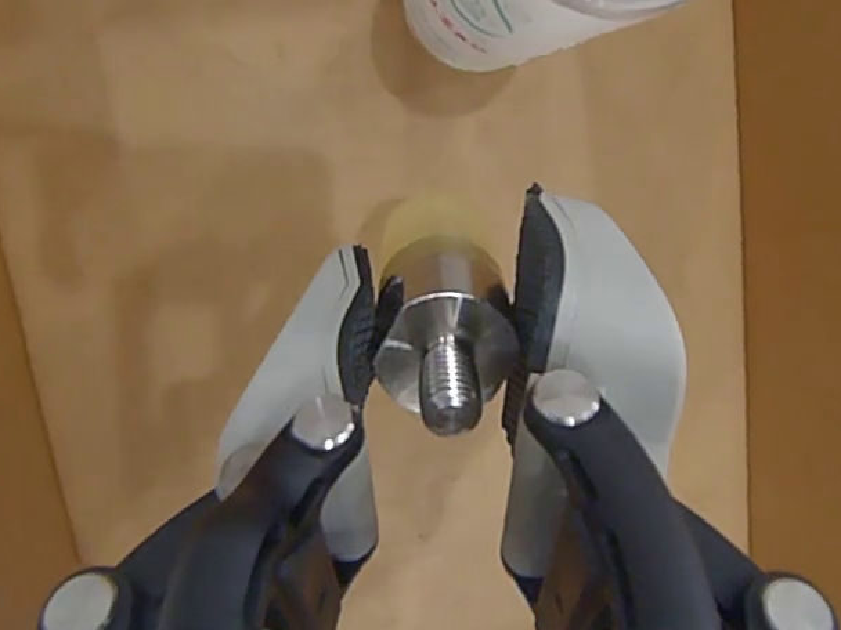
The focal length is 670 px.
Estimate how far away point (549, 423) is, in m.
0.087
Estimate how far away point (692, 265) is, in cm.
20.5
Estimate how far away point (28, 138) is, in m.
0.161
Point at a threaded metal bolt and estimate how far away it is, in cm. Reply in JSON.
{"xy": [451, 405], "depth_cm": 10.3}
